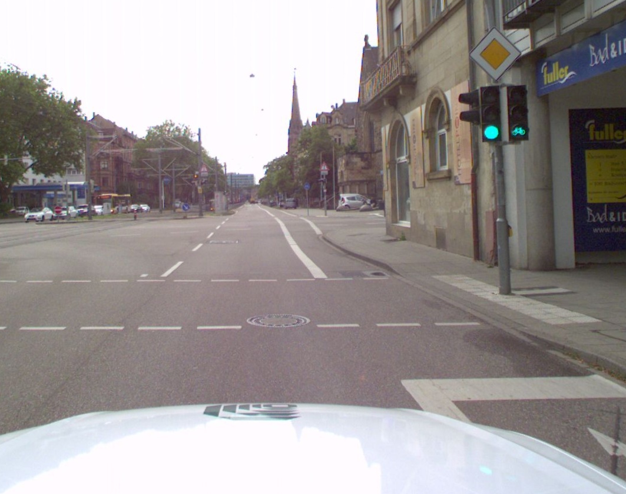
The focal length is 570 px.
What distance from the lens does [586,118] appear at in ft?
37.0

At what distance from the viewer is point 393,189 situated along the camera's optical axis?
19923mm

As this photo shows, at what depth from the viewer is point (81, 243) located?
782 inches

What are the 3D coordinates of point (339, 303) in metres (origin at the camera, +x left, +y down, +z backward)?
(-0.31, 0.75, -8.14)

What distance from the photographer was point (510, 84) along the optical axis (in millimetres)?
11110

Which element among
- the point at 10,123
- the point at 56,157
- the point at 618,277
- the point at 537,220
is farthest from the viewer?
the point at 56,157

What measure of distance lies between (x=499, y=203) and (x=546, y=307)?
4128 mm

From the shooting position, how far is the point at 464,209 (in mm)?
13227

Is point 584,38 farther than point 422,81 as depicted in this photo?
No

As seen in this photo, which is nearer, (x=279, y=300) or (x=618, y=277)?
(x=279, y=300)

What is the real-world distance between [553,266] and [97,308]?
26.6 ft

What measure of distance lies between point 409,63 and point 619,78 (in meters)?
6.13

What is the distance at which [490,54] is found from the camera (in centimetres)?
868

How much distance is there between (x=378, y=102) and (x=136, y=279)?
463 inches

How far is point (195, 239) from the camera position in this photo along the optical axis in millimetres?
22298

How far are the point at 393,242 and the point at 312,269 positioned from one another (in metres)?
6.08

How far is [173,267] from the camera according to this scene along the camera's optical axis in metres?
12.5

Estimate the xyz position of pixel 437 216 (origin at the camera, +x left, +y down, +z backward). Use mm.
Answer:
(-3076, -819, -15169)

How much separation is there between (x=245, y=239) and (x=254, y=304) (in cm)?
1423

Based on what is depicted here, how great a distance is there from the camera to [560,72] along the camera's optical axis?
397 inches

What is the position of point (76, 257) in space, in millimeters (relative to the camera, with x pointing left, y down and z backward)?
(6377, 291, -14745)

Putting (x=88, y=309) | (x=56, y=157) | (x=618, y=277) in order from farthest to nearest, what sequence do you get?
(x=56, y=157) → (x=618, y=277) → (x=88, y=309)

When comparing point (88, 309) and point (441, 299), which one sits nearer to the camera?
point (88, 309)
